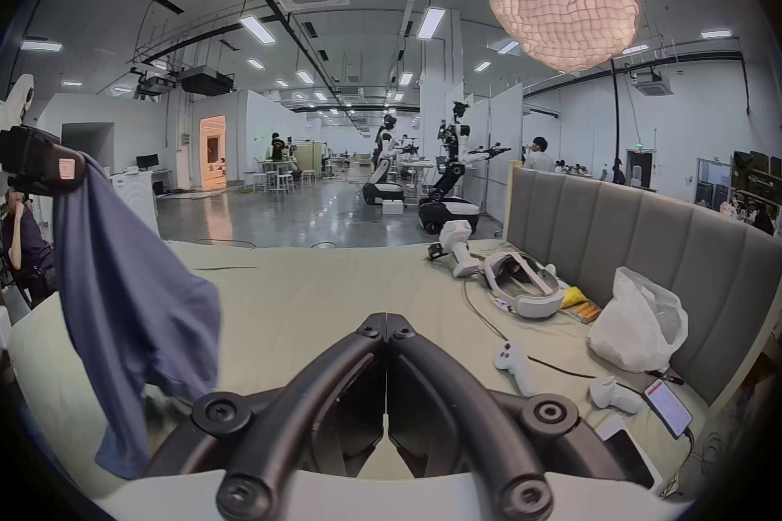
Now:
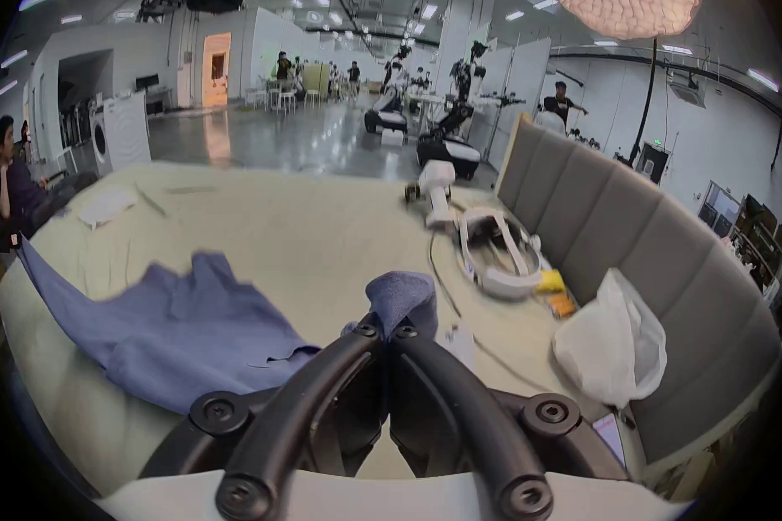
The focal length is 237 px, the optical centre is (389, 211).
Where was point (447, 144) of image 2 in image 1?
[446, 203]
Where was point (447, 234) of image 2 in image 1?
[475, 279]
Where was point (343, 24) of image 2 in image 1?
[327, 101]
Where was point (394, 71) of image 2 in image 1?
[385, 142]
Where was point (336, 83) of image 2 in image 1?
[328, 160]
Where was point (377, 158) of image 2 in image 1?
[381, 228]
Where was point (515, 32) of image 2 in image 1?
[486, 81]
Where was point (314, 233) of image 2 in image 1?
[360, 297]
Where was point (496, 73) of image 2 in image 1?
[478, 128]
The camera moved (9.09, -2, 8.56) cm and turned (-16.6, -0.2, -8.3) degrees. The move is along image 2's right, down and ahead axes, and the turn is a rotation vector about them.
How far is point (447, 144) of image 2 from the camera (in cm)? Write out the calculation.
In image 1: (446, 203)
Lens distortion: small
Without the rotation = (446, 203) rotated by (16.6, 0.2, 8.3) degrees = (455, 141)
Parallax in x = 455 - 447 = 8 px, too small to triangulate
Estimated depth: about 235.8 cm
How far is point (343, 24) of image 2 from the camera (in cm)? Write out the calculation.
In image 1: (327, 101)
Lens distortion: too large to triangulate
Estimated depth: about 529.1 cm
